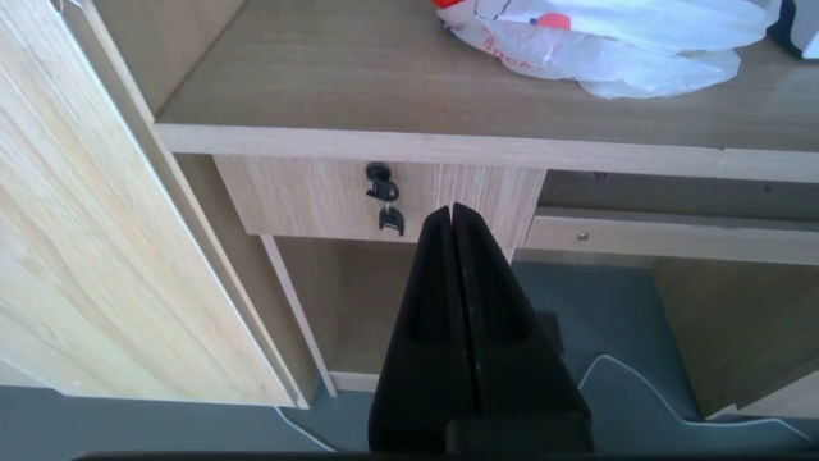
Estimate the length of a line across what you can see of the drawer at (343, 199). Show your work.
True size ≈ 29.1 cm
Endpoints: (230, 194), (534, 208)
Size in the image = √((534 − 230)² + (208 − 194)²) = 304 px
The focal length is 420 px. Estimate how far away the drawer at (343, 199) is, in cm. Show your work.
Depth = focal length × true size ÷ size in the image = 420 × 29.1 ÷ 304 = 40.2 cm
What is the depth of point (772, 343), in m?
0.72
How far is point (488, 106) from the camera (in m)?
0.35
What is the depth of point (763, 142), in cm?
32.1
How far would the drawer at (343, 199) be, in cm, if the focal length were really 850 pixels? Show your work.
Depth = focal length × true size ÷ size in the image = 850 × 29.1 ÷ 304 = 81.4 cm
